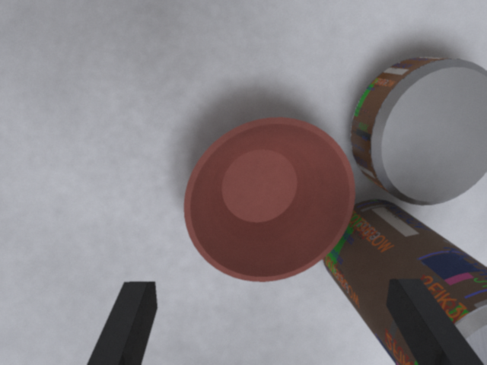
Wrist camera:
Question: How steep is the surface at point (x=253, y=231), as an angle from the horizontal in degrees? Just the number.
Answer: 53

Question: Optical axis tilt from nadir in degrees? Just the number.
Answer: 22

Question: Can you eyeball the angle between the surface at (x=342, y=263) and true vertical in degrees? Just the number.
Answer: 0

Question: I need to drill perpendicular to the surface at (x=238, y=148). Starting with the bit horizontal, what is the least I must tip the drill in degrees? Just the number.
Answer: 36

